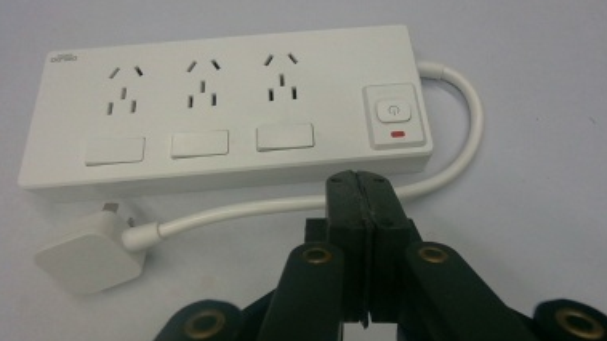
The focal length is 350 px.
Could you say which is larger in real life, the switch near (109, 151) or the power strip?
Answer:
The power strip.
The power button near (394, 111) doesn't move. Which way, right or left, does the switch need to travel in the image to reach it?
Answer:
Right.
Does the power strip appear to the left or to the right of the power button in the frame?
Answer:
Left.
